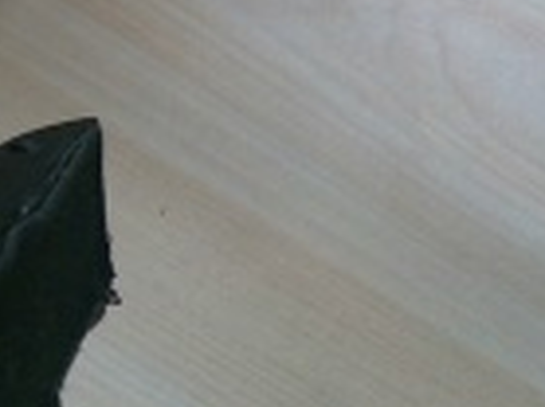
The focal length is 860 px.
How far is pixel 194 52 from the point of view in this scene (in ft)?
0.720

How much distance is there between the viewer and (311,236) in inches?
8.34

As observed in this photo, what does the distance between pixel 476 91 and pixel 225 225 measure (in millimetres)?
72

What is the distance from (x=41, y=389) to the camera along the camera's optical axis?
0.083 metres

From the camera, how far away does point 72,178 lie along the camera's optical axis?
0.086m

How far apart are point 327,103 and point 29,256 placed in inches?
5.76

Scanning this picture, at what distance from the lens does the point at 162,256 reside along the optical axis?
213 millimetres

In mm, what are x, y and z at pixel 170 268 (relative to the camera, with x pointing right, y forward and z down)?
(-24, 213, 15)

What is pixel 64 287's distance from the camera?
0.087 metres

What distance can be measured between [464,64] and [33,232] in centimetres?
15.9

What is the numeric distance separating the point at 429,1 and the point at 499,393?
100mm

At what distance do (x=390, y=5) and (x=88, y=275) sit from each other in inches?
5.80

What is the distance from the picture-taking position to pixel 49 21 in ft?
0.730

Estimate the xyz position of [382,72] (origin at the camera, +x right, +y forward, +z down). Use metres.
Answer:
(0.028, 0.216, -0.034)

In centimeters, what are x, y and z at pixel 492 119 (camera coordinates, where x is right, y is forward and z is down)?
(5.6, 21.3, -2.2)

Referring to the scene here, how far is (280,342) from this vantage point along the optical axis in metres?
0.209

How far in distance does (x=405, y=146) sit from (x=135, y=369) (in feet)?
0.279

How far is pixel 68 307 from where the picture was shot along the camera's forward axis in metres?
0.088
